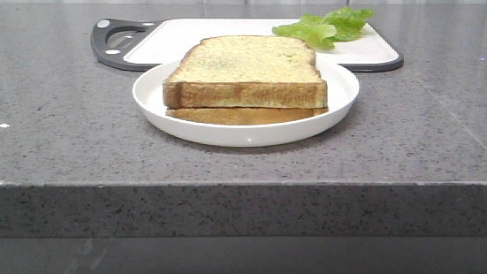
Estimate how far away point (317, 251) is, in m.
0.304
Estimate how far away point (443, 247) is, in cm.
30.3
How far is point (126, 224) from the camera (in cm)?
26.9
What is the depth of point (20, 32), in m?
0.873
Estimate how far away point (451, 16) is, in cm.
87.7
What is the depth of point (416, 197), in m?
0.263
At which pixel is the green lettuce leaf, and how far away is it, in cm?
(344, 23), 54.7 cm
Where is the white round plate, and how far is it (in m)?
(148, 83), 0.377 m
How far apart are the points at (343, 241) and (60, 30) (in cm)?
79.4
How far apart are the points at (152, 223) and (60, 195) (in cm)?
5.7
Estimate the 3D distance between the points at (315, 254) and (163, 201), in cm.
11.4
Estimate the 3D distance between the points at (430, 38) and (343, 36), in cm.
39.7
